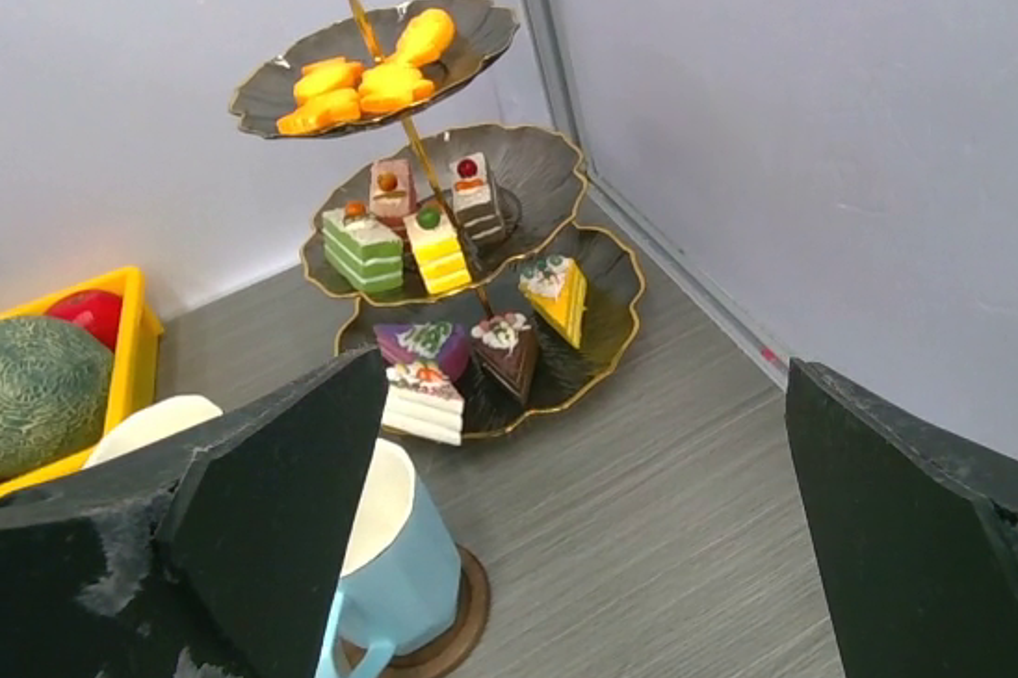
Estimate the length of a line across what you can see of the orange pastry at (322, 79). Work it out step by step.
Actual size ≈ 4.1 cm
Opposite edges: (294, 89), (361, 67)
Size in pixels = √((361 - 294)² + (89 - 67)²) = 71 px
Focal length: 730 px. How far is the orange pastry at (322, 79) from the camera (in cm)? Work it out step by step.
Depth = focal length · actual size / size in pixels = 730 · 4.1 / 71 = 42.2 cm
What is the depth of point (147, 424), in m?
0.431
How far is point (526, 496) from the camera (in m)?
0.479
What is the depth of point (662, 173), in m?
0.658
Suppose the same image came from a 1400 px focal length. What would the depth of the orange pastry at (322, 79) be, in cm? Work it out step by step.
Depth = focal length · actual size / size in pixels = 1400 · 4.1 / 71 = 80.8 cm
